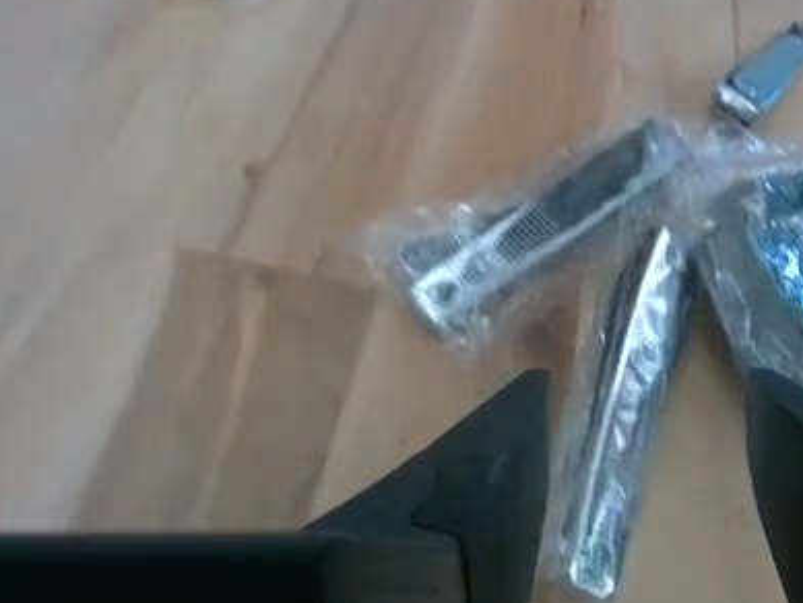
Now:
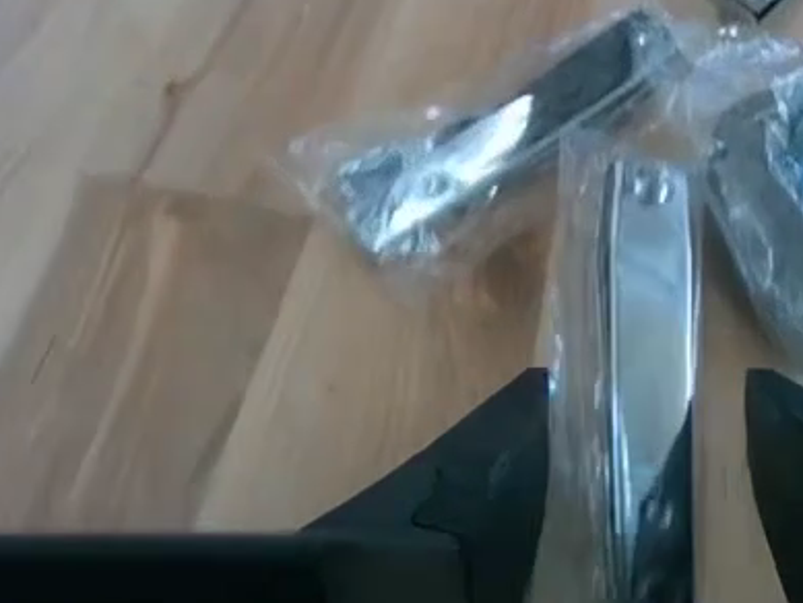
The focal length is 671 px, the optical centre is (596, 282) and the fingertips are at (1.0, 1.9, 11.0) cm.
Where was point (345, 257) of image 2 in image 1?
[408, 326]
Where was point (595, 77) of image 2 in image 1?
[617, 175]
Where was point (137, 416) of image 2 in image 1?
[242, 458]
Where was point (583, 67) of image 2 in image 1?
[607, 167]
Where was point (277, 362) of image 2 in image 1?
[356, 415]
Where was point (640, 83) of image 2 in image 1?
[656, 183]
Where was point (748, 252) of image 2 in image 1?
[730, 310]
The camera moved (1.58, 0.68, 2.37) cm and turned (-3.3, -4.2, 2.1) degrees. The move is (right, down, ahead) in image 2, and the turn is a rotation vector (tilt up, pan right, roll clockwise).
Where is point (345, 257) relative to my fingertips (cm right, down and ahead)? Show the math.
Match in image 1: (408, 326)
Lens distortion: small
With the camera's turn undone = (408, 326) rotated by (3.3, 4.2, -2.1) degrees = (461, 293)
Shift in x = 461 - 345 = 116 px
Pixels from centre = 461 - 596 = -135 px
Depth = (focal length * move right - pixels from centre * move ahead) / shift = (671 * 1.58 - (-135) * 2.37) / 116 = (1060.18 - (-319.95)) / 116 = 1380.13 / 116 = 11.9 cm
Right of the camera = (x - centre x) * depth / focal length = (345 - 596) * 11.9 / 671 = -4.5 cm
Down from the camera = (y - centre y) * depth / focal length = (257 - 282) * 11.9 / 671 = -0.4 cm
Offset = (right, down, depth) - fingertips = (-4.5, -0.4, 11.9) - (1.0, 1.9, 11.0) = (-5.5, -2.3, 0.9) cm
Is that point where the fingertips would close? no
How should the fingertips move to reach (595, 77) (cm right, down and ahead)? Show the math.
Match in image 1: (617, 175)
Lens distortion: small
With the camera's turn undone = (617, 175) rotated by (3.3, 4.2, -2.1) degrees = (662, 133)
Shift in x = 662 - 595 = 67 px
Pixels from centre = 662 - 596 = 66 px
Depth = (focal length * move right - pixels from centre * move ahead) / shift = (671 * 1.58 - 66 * 2.37) / 67 = (1060.18 - 156.42) / 67 = 903.76 / 67 = 13.5 cm
Right of the camera = (x - centre x) * depth / focal length = (595 - 596) * 13.5 / 671 = 0.0 cm
Down from the camera = (y - centre y) * depth / focal length = (77 - 282) * 13.5 / 671 = -4.1 cm
Offset = (right, down, depth) - fingertips = (0.0, -4.1, 13.5) - (1.0, 1.9, 11.0) = (-1.0, -6.0, 2.5) cm
Is that point where the fingertips would close? no
